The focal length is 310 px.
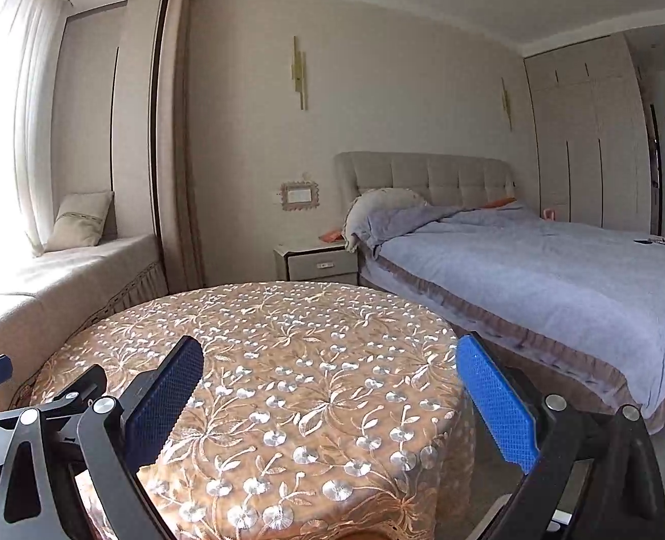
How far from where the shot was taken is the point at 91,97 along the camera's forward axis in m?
1.238

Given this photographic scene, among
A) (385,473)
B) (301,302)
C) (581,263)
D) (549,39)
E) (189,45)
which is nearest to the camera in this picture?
(385,473)

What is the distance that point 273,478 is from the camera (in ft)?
0.764

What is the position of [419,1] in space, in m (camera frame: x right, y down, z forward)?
(0.824, -2.466, 2.009)

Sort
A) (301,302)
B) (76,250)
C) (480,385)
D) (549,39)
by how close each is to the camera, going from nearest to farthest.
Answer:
1. (480,385)
2. (301,302)
3. (76,250)
4. (549,39)

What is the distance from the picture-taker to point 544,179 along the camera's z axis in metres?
2.973

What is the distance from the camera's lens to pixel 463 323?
1146 mm

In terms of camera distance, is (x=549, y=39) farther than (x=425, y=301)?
Yes

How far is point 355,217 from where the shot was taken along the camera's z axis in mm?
1927

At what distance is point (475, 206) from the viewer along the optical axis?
8.312 feet

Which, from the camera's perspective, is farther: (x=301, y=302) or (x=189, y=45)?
(x=189, y=45)

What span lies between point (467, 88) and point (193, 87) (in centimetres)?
243.7

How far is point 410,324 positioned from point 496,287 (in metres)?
0.608

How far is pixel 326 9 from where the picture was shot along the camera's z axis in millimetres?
1891

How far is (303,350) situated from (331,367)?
0.073m

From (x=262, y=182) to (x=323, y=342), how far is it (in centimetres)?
177.4

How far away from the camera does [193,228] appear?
1877mm

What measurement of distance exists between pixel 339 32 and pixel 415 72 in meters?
0.751

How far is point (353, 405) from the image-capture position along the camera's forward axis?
344 millimetres

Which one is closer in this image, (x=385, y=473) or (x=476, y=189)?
(x=385, y=473)

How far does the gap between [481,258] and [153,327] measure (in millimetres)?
1137

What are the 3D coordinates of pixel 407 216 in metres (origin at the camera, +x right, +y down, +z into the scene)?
(0.473, -0.334, 1.909)

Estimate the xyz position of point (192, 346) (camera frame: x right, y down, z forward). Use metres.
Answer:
(-0.050, 0.028, 0.103)
